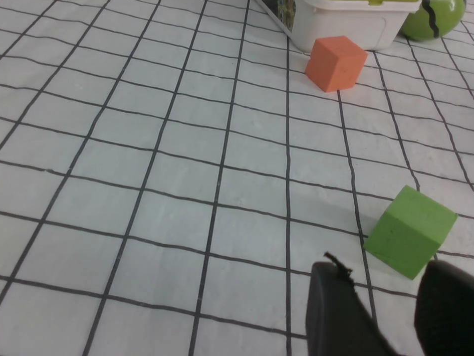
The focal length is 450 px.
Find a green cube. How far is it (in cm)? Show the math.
Pixel: (412, 230)
Opposite edges: (388, 265), (431, 199)
Size in the image = √((431 − 388)² + (265 − 199)²) = 79 px
True size ≈ 4.8 cm
Distance from the camera = focal length × true size / size in the image = 450 × 4.8 / 79 = 27.3 cm
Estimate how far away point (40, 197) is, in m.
0.277
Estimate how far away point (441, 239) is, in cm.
25.7
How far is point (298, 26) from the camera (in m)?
0.459
